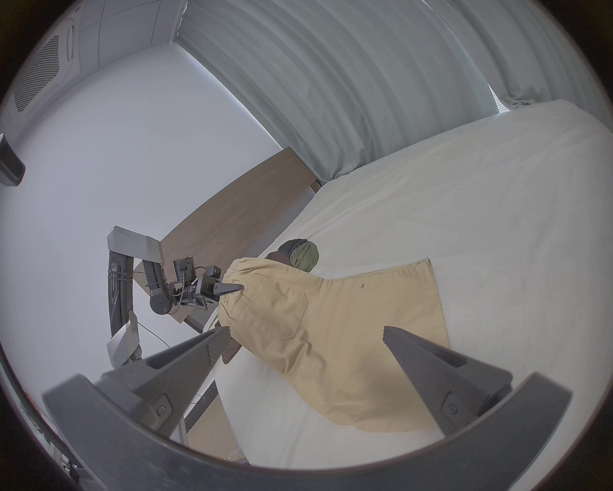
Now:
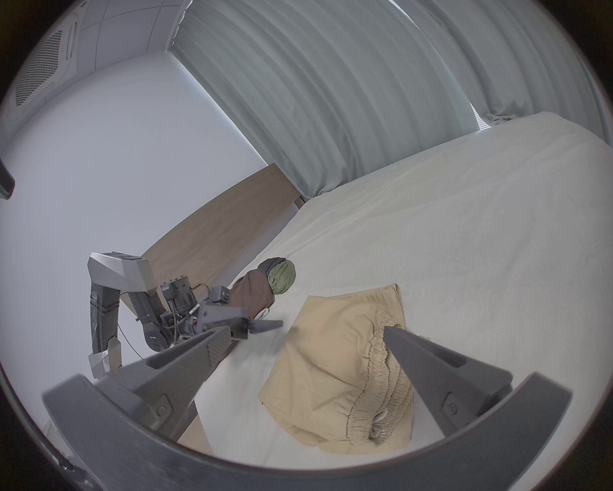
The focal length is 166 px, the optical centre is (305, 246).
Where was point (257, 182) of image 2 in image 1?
[273, 165]
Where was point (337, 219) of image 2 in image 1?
[359, 200]
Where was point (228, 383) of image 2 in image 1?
[252, 364]
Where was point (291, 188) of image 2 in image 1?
[307, 172]
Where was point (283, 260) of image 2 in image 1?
[305, 241]
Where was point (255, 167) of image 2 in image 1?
[270, 151]
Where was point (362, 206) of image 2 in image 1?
[384, 186]
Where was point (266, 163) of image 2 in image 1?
[281, 147]
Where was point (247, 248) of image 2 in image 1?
[265, 232]
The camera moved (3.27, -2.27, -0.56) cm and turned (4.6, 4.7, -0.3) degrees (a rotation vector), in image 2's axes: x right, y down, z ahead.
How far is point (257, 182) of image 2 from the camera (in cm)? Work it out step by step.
Same point in image 1: (273, 165)
Lens distortion: small
Without the rotation = (273, 165) rotated by (-4.6, -4.7, 0.3) degrees = (260, 179)
Disparity in x = 260 - 257 = 3 px, too small to triangulate
Depth: about 125.1 cm
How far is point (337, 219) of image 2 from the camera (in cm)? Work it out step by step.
Same point in image 1: (359, 200)
Lens distortion: small
Without the rotation = (359, 200) rotated by (-4.6, -4.7, 0.3) degrees = (344, 215)
Disparity in x = 344 - 337 = 7 px, too small to triangulate
Depth: about 72.3 cm
